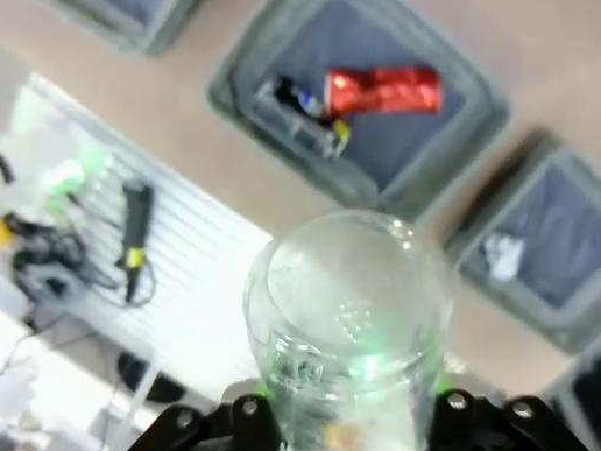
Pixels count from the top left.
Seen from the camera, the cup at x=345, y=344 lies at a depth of ten centimetres.
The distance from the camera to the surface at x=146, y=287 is eighty-two centimetres.
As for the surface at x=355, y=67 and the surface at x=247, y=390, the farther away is the surface at x=355, y=67.
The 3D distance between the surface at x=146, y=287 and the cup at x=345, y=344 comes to eighty centimetres.
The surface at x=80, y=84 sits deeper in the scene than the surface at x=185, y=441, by forty-three centimetres.
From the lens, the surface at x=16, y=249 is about eighty-three centimetres away.
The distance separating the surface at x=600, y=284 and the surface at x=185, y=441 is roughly sixty-six centimetres.
